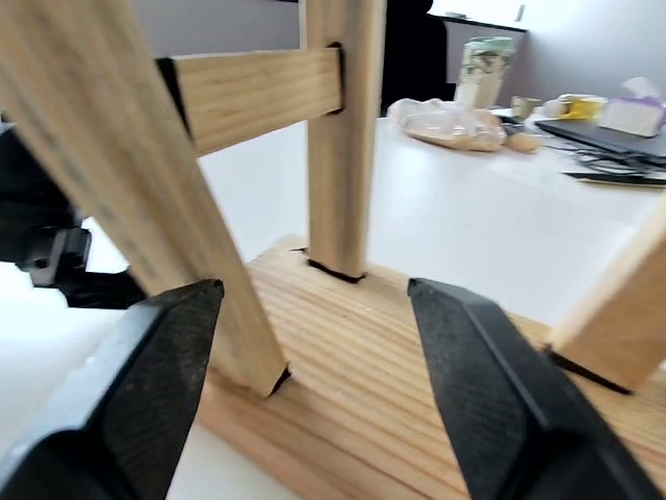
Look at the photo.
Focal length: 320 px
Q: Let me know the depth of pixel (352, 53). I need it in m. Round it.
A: 0.16 m
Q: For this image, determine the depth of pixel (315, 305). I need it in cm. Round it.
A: 21 cm
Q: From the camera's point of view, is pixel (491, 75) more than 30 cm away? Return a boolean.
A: True
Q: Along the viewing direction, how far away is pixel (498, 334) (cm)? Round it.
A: 6 cm
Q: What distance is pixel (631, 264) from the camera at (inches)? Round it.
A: 6 in
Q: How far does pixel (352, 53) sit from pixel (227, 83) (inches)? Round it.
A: 3 in
